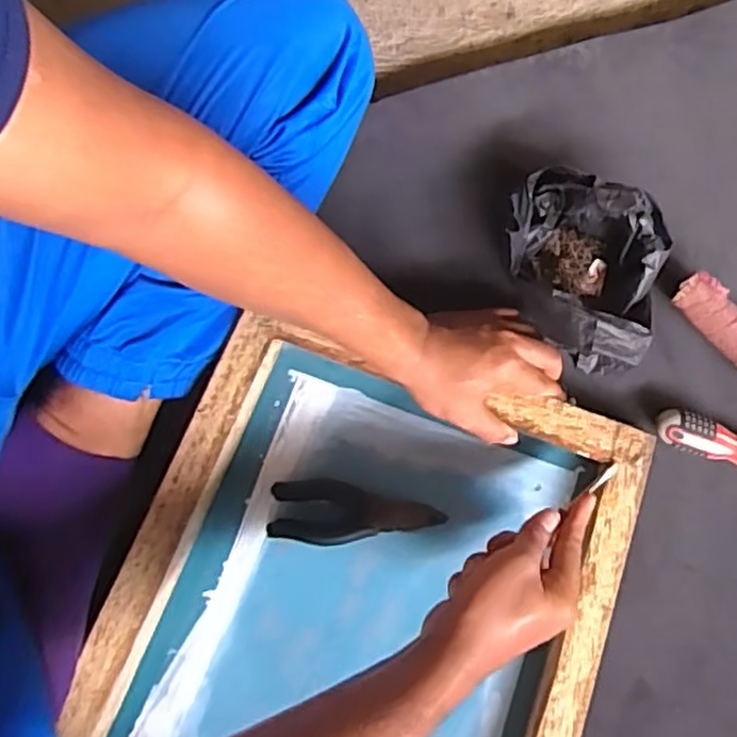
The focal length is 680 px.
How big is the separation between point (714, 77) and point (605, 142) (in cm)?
14.1

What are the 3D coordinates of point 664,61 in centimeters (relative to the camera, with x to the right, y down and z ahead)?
(31.2, -32.3, 62.7)

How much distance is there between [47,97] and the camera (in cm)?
31.5

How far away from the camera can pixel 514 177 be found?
2.139 ft

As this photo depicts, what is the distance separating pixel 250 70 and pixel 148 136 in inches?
7.83

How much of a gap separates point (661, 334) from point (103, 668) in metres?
0.51

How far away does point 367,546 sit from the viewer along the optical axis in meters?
0.62

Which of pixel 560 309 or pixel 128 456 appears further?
pixel 128 456

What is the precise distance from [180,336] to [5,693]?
0.25 meters

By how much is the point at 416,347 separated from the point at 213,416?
183mm

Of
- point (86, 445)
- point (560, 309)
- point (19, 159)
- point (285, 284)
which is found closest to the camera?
point (19, 159)

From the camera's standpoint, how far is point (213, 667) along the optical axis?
25.23 inches

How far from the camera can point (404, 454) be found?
640 mm

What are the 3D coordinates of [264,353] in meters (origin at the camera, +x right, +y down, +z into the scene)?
(-0.084, -0.021, 0.627)

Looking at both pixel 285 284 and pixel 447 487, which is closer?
pixel 285 284

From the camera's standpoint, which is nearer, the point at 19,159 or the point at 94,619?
the point at 19,159

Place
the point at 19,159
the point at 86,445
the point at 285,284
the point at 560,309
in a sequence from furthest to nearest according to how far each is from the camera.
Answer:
the point at 86,445 → the point at 560,309 → the point at 285,284 → the point at 19,159

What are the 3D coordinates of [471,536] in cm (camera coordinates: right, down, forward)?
(9.3, 13.3, 61.3)

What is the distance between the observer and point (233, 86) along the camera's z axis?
52.5 cm

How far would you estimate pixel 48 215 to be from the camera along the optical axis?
358mm

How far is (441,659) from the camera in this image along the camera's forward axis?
0.47 metres

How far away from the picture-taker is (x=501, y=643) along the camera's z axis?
19.07 inches

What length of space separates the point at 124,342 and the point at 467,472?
0.999ft
